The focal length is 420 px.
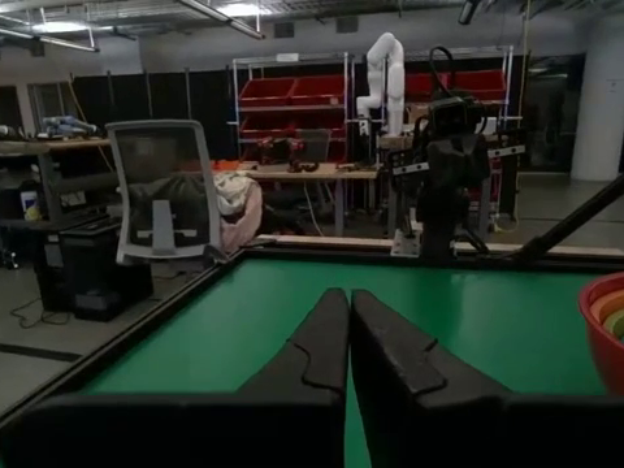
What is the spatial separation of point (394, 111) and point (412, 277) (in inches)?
73.14

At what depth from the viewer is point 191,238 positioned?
6.712ft

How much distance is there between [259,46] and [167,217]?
354.0 centimetres

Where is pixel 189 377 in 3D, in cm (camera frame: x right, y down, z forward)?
(-13.1, 15.4, 44.9)

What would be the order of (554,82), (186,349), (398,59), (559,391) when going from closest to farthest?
(559,391)
(186,349)
(398,59)
(554,82)

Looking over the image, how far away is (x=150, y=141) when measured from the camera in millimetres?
2030

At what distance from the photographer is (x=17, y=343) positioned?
2.26 metres

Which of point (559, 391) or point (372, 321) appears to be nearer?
point (372, 321)

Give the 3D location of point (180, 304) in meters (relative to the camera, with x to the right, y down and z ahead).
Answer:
(-0.192, 0.103, 0.613)

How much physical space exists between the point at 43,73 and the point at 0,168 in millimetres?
2274

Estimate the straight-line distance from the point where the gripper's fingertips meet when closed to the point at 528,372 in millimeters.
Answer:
404

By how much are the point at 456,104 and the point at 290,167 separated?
2529 mm

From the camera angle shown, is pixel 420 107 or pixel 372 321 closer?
pixel 372 321

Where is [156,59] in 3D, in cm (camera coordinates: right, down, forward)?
(-185.4, -208.7, 503.7)

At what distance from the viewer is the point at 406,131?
2.46 metres

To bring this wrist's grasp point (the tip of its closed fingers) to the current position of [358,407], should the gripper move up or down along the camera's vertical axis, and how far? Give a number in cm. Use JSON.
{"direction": "down", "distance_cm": 14.2}

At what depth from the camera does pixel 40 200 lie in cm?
328.0

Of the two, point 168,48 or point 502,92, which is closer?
point 502,92

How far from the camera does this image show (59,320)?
8.226ft

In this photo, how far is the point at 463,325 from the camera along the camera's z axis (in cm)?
53.1

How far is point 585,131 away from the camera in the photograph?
462.5cm

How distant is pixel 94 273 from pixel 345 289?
2.21 meters

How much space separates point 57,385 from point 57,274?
253.1 centimetres

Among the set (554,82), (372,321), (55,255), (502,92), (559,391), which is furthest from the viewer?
(554,82)

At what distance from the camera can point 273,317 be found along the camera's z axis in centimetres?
57.9

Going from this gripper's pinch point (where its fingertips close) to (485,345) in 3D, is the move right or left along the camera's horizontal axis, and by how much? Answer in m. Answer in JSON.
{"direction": "right", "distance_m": 0.190}

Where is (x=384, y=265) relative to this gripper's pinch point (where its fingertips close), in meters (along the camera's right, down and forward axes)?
(0.119, 0.038, 0.650)
